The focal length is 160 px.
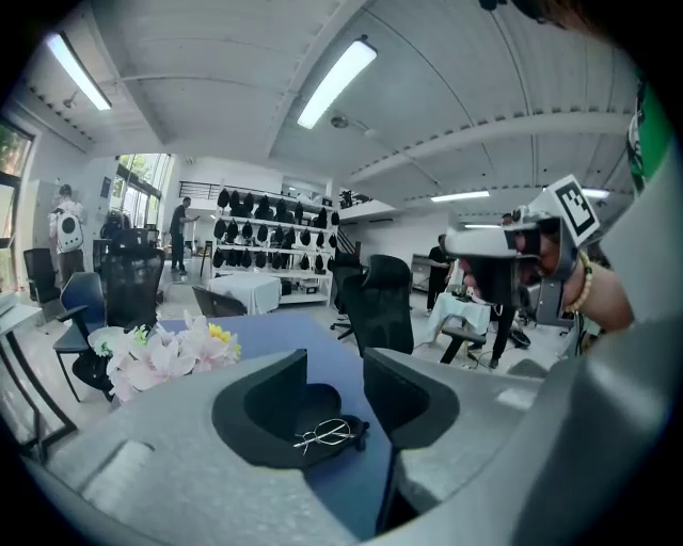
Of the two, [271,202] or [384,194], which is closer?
[271,202]

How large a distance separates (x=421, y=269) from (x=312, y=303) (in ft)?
12.614

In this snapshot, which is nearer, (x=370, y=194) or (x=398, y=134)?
(x=398, y=134)

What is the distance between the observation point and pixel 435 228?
4744 millimetres

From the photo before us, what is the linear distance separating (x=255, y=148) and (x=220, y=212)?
151.3 cm

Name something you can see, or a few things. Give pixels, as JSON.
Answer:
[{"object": "case", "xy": [321, 402]}, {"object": "glasses", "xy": [324, 432]}]

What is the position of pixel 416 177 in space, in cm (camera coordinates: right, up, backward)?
(170.2, 203.2, -303.1)

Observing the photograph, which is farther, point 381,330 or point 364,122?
point 364,122

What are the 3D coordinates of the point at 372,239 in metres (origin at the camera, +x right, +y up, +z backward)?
(1.335, 1.213, -6.134)

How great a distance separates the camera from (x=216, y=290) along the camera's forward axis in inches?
59.60

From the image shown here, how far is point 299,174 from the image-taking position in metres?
2.974

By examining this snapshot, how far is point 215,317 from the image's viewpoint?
124.5cm

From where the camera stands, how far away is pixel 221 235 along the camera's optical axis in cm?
191.8

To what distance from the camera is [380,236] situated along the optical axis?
5.951m

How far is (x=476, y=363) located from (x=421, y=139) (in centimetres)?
311.8

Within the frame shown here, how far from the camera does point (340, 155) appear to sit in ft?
8.684

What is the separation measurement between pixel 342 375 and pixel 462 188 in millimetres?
4439

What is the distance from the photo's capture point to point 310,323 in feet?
2.072
